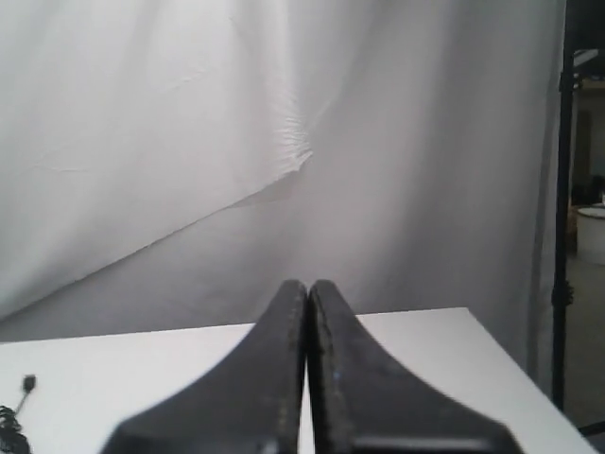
(1) How much distance separates the camera from pixel column 532, row 131 (centimeters)? Answer in a sentence.
Solution: It's 89.7 cm away.
(2) Does the dark stand @ column 563, row 208 fall at a range of less than 120 cm from the camera? (yes/no)
Solution: Yes
(3) Which is the closer of the two, pixel column 240, row 351 or pixel column 450, row 165? Tell me briefly.
Solution: Going with pixel column 240, row 351.
(4) Distance of pixel column 116, row 159 from the lens (centimeters)? Tell me briefly.
Solution: Depth: 86.1 cm.
(5) Which is the more faraway one, pixel column 259, row 15 or pixel column 217, row 269? Tell me briefly.
Solution: Pixel column 217, row 269, by depth.
